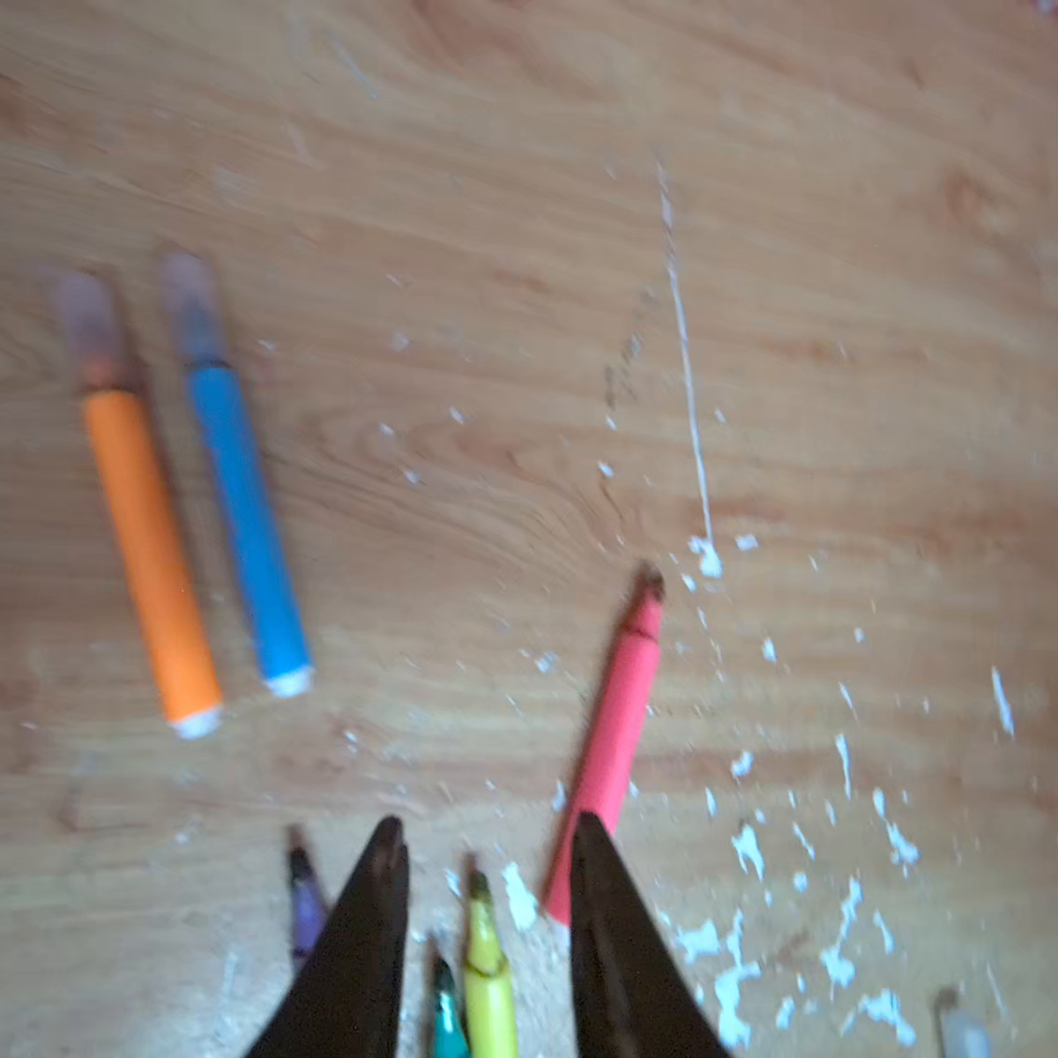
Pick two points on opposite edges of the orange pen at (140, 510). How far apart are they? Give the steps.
Real size ≈ 14.3 cm
Endpoints: (81, 273), (198, 737)
Apparent size = √((198 − 81)² + (737 − 273)²) = 479 px
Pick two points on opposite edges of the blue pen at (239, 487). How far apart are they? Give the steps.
Real size ≈ 14.1 cm
Endpoints: (180, 254), (293, 694)
Apparent size = √((293 − 180)² + (694 − 254)²) = 454 px
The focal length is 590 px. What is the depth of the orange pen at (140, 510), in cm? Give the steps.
Distance from the camera = focal length × real size ÷ apparent size = 590 × 14.3 ÷ 479 = 17.6 cm
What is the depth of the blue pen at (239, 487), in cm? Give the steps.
Distance from the camera = focal length × real size ÷ apparent size = 590 × 14.1 ÷ 454 = 18.3 cm
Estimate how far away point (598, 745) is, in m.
0.213
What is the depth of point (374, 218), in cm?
22.6
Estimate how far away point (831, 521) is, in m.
0.272
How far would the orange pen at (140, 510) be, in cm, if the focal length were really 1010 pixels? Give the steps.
Distance from the camera = focal length × real size ÷ apparent size = 1010 × 14.3 ÷ 479 = 30.2 cm
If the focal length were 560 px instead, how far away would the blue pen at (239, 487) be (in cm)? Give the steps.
Distance from the camera = focal length × real size ÷ apparent size = 560 × 14.1 ÷ 454 = 17.4 cm
